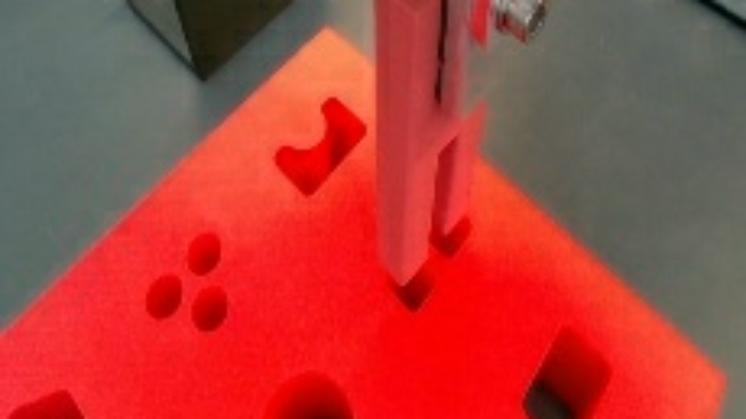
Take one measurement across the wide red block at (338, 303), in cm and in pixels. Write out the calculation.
Actual span ≈ 25.1 cm
Edges: (37, 303), (643, 303)
Span in pixels = 643 − 37 = 606 px
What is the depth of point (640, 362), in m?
0.204
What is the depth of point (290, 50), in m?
0.343
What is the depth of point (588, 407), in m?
0.213
